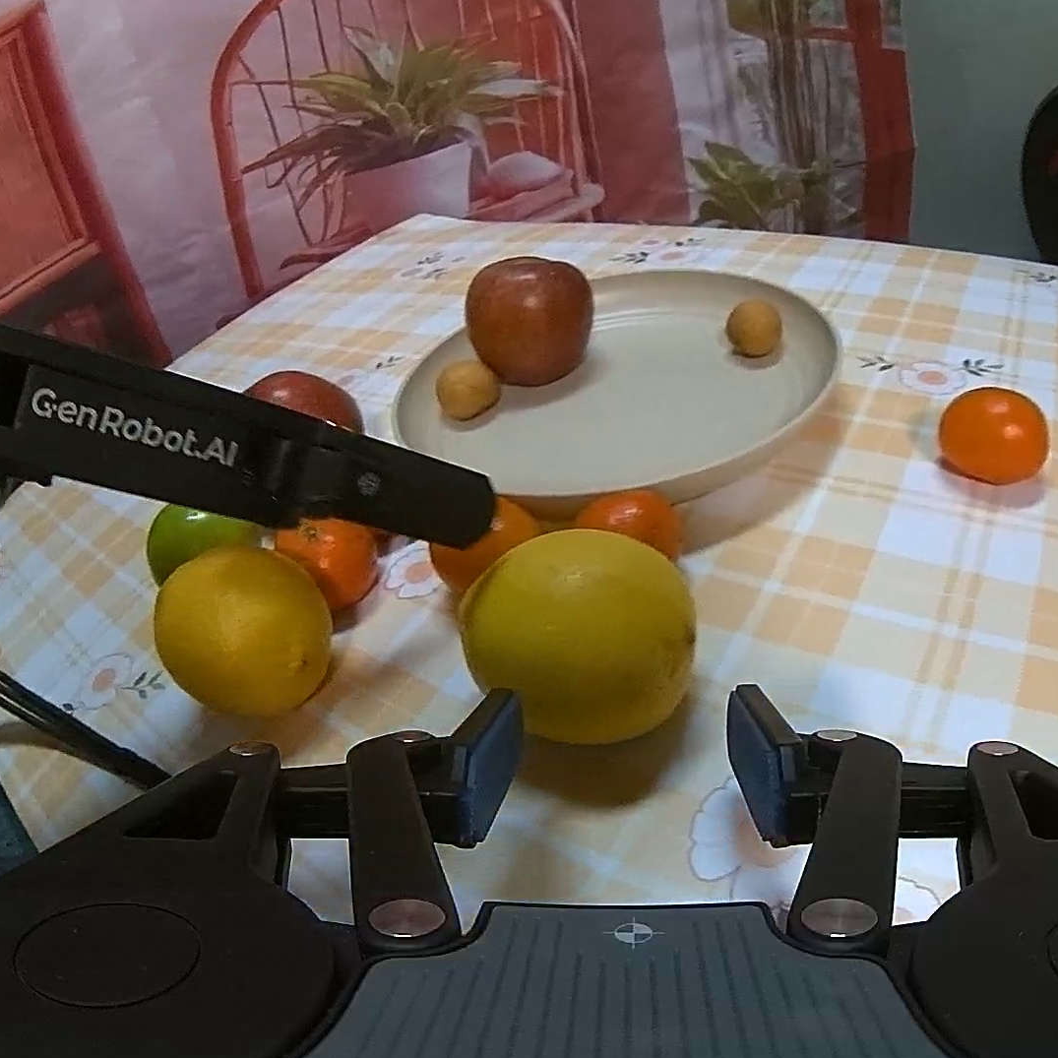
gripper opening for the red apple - 0.058 m
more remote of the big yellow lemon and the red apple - the red apple
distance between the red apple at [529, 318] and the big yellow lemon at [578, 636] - 0.190 m
